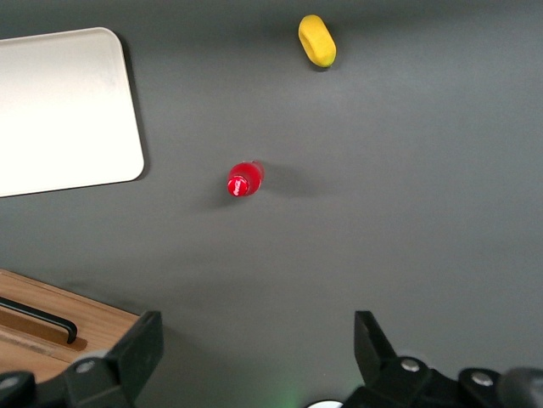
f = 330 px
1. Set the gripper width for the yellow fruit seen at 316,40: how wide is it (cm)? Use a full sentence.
From the image, the width of the yellow fruit seen at 316,40 is estimated at 5.1 cm.
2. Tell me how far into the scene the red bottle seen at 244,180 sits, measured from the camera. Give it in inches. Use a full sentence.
The red bottle seen at 244,180 sits 17.8 in from the camera.
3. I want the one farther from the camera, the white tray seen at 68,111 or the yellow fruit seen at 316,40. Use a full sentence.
As for the white tray seen at 68,111 and the yellow fruit seen at 316,40, the farther away is the white tray.
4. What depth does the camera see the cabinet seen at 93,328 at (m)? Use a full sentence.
Relative to the camera, the cabinet seen at 93,328 sits at a depth of 0.603 m.
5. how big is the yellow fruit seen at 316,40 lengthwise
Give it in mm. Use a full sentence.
The estimated length of the yellow fruit seen at 316,40 is 88 mm.
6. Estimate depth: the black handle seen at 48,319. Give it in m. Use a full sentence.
The camera is separated from the black handle seen at 48,319 by 0.562 m.
